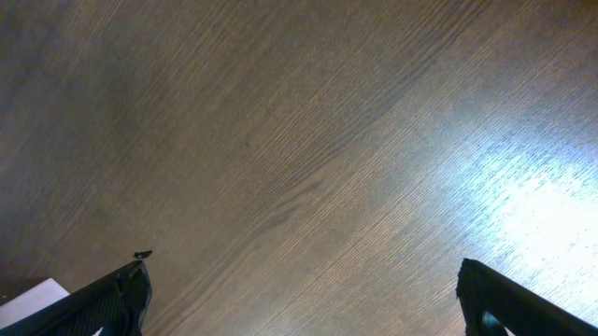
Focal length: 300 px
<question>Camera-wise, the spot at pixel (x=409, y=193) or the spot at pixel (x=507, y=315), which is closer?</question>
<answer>the spot at pixel (x=507, y=315)</answer>
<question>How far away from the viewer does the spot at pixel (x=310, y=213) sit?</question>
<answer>329 millimetres</answer>
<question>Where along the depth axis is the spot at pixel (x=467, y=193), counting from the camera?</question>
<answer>313 millimetres</answer>
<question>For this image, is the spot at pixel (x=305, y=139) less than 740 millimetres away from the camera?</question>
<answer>yes</answer>
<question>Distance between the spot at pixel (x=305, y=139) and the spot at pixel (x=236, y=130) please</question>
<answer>73 millimetres</answer>
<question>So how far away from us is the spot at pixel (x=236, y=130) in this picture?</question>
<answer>322 millimetres</answer>
